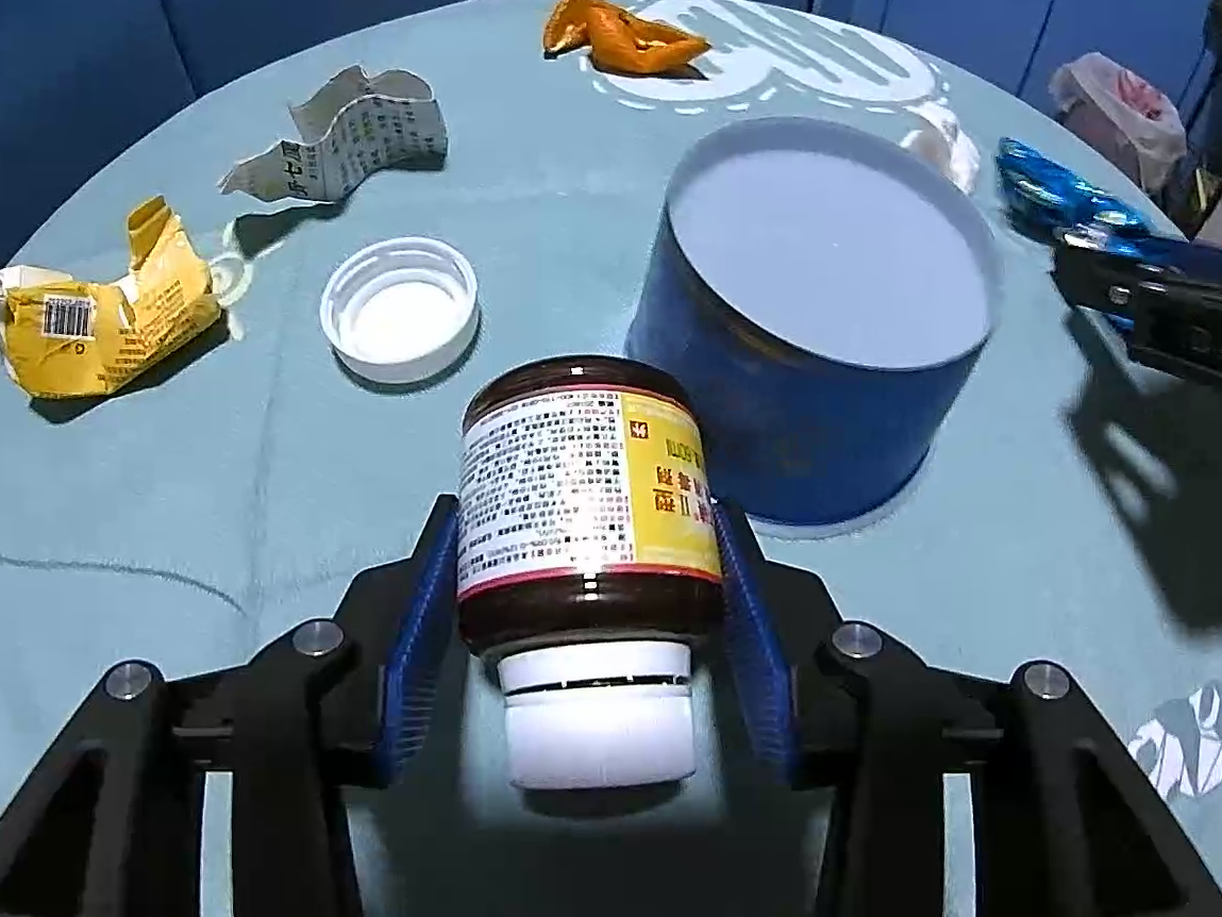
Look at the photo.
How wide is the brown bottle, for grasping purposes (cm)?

3.9

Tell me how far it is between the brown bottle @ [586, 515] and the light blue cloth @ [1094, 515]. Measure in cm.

14.4

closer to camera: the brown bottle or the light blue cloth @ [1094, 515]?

brown bottle

